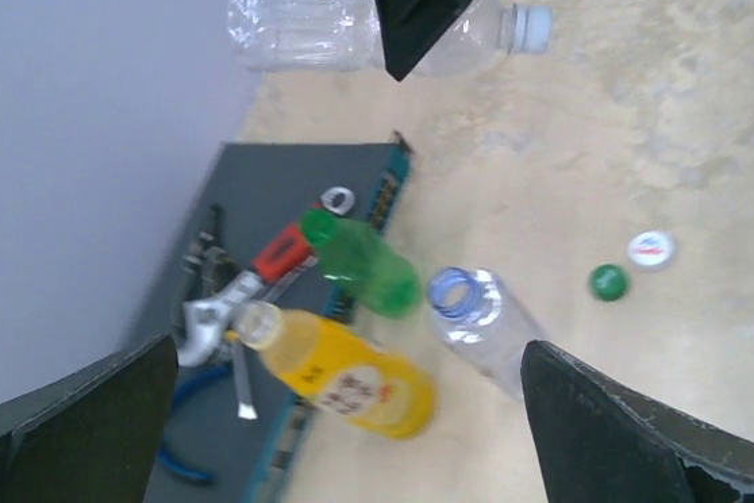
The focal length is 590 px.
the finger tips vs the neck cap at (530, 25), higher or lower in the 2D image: lower
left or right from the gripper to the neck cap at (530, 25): right
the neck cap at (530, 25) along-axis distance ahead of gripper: 28.4 centimeters
